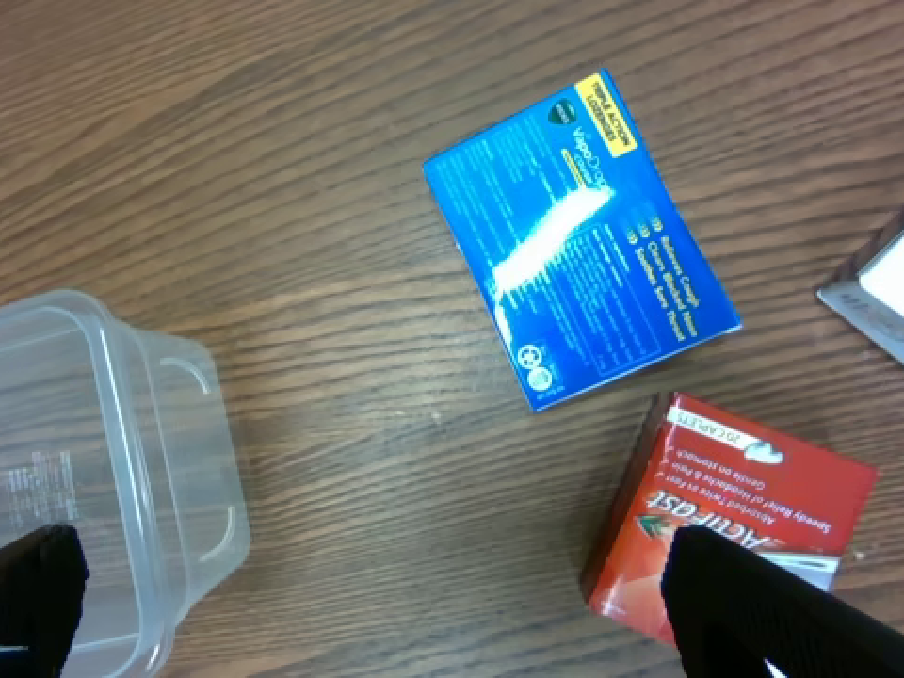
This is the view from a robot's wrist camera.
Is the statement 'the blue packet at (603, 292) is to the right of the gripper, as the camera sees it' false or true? true
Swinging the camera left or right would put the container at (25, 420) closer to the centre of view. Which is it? left
